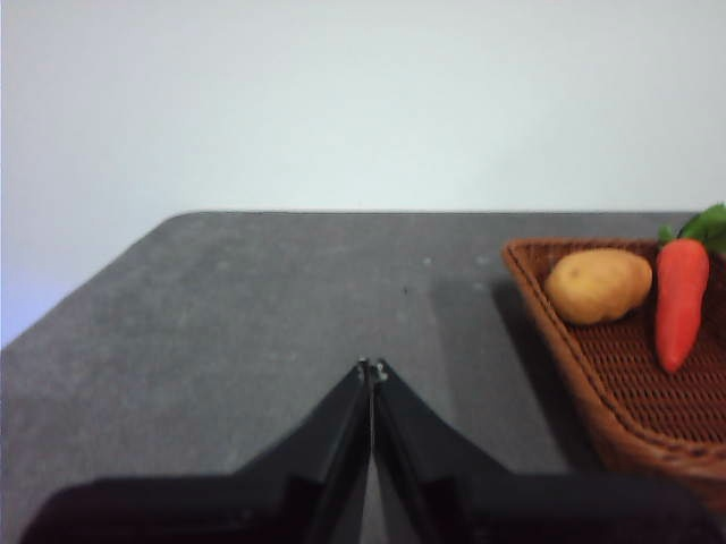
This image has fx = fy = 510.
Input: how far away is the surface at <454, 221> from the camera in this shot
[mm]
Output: 717
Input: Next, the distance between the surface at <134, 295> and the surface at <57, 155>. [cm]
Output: 35.9
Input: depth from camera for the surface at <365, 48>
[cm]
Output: 67.0
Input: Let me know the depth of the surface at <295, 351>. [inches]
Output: 16.1
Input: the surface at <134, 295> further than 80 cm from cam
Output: Nope.
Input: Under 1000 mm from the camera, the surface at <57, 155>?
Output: Yep.
